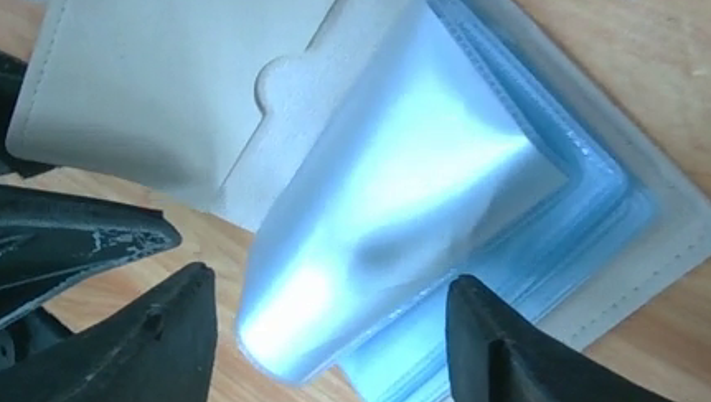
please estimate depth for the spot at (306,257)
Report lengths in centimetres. 17.0cm
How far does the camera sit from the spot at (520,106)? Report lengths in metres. 0.142m
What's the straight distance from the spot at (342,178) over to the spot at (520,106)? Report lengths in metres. 0.044m
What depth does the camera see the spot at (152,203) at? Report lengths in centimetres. 26.0cm
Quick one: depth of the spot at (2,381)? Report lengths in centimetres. 8.8cm
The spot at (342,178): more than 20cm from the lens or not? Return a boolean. False
